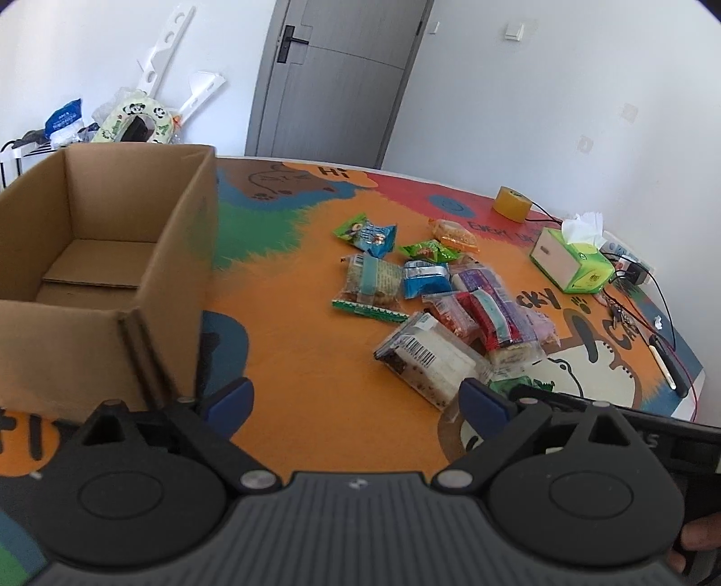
**Give the depth of the spot at pixel x=149, y=300 relative to the camera.**
That's 10.3 centimetres.

**How far away from the viewer does the spot at pixel x=128, y=443 sit?**
6.1 centimetres from the camera.

**State how much farther from the camera the spot at pixel x=327, y=279 is than the spot at pixel x=484, y=551.**
The spot at pixel x=327, y=279 is 26.6 centimetres farther back.

**How far into the scene is the spot at pixel x=507, y=369, counting from the camera?**
The depth is 26.1 centimetres.

**Is the spot at pixel x=160, y=296 nearer to the camera than the spot at pixel x=299, y=153, or the other way round?**
The spot at pixel x=160, y=296, I think.

**Can you measure the spot at pixel x=149, y=300 to the spot at pixel x=507, y=369?**
26.2 centimetres or so.

**Straight-line distance, the spot at pixel x=484, y=551 to the spot at pixel x=299, y=153?**
Roughly 207.5 centimetres.

